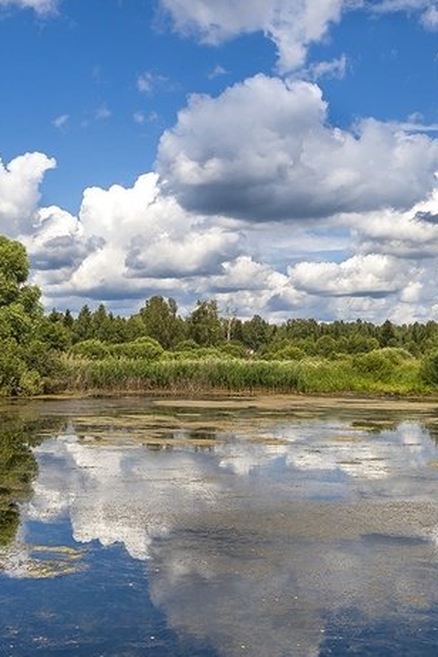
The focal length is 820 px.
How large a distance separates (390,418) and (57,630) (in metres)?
33.2

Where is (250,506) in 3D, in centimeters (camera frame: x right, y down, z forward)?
(69, 371, 1769)

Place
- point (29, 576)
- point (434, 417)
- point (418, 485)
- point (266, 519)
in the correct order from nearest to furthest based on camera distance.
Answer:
point (29, 576) → point (266, 519) → point (418, 485) → point (434, 417)

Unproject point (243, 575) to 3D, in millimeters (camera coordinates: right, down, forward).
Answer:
(384, 3602, 12518)

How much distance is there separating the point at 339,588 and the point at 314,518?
15.5 ft

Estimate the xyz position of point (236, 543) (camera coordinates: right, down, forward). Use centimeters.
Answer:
(32, 364, 1446)

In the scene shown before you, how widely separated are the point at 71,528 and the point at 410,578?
256 inches

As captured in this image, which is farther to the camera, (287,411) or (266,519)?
(287,411)

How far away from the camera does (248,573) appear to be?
496 inches

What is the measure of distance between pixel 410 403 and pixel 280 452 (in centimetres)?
3107

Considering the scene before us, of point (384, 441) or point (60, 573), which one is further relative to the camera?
point (384, 441)

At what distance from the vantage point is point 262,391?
208ft

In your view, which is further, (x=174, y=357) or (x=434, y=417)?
(x=174, y=357)

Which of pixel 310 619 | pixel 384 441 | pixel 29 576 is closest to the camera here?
pixel 310 619

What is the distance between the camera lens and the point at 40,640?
32.7 ft

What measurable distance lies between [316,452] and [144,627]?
56.2 ft

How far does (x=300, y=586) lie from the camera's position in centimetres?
1198

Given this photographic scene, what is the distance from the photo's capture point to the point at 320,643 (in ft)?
31.9

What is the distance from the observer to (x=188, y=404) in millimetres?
52621

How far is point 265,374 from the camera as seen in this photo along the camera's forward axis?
62606mm

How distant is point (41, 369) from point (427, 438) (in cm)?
3489

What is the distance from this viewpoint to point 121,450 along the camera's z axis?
27.1m

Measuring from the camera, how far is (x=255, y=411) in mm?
45988
